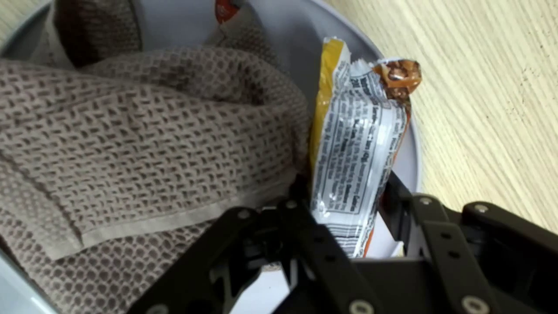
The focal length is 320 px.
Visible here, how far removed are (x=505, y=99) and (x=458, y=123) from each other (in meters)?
0.029

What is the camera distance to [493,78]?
0.189 meters

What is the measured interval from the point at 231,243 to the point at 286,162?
4.9 centimetres

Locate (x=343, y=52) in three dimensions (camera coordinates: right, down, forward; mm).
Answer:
(26, -42, 132)

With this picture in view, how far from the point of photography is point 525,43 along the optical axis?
18.1 cm

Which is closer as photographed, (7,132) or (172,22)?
(7,132)

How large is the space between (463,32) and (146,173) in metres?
0.181

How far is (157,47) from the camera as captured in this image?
0.569 feet

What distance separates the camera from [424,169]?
0.704 ft

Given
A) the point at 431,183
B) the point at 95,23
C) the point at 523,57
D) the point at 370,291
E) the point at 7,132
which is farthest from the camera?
the point at 431,183

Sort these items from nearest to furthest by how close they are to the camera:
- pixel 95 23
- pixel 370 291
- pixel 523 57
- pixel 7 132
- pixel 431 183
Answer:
pixel 370 291, pixel 7 132, pixel 95 23, pixel 523 57, pixel 431 183

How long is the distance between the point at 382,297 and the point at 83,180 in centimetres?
12.8

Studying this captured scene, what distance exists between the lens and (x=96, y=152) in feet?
0.427

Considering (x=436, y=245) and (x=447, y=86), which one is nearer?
(x=436, y=245)

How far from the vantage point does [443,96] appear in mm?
193

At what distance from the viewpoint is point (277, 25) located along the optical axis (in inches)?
6.63

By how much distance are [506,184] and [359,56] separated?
145 millimetres

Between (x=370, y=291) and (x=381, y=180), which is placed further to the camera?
(x=381, y=180)

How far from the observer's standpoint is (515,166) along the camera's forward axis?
217 mm

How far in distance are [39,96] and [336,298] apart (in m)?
0.130

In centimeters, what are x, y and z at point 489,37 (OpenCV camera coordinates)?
(11.6, -6.5, 17.9)

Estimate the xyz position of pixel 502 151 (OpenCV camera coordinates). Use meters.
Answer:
(0.146, -0.001, 0.211)

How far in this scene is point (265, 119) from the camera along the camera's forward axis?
0.132m
